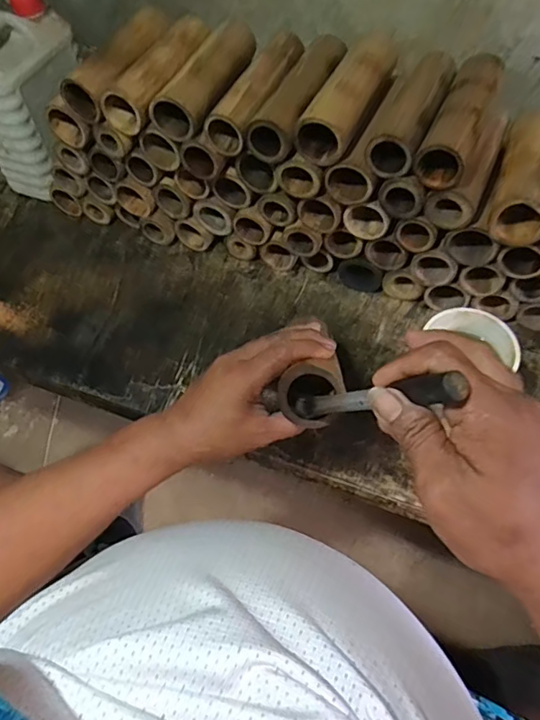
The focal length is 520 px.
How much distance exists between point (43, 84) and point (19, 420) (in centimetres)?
80.3

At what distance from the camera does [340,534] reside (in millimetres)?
1052

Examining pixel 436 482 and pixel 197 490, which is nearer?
pixel 436 482

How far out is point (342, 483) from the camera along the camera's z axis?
56.7 cm

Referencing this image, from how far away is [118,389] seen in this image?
65.0 cm

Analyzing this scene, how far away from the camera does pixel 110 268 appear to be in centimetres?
75.8

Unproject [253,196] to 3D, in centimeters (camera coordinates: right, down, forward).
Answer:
(-2.0, -20.4, 65.1)

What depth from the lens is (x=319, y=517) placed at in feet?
3.52

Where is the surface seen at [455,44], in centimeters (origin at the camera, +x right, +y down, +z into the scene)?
(28.7, -48.6, 80.4)

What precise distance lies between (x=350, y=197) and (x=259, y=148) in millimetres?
114

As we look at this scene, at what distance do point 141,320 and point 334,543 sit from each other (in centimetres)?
62.5

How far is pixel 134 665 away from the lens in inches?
11.10

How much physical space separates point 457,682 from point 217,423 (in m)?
0.25

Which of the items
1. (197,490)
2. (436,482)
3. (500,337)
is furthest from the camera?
(197,490)

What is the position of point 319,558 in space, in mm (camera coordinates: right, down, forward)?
(36, 146, 382)

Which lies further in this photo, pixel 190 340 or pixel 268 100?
pixel 190 340

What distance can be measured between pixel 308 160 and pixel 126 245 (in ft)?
1.10

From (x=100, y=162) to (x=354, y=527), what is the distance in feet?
2.63

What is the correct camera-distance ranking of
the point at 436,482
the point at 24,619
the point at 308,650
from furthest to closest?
the point at 24,619
the point at 308,650
the point at 436,482

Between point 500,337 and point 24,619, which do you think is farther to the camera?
point 500,337

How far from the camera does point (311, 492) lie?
3.564 feet

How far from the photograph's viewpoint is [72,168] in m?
0.72

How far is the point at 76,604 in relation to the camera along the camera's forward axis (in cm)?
34.3
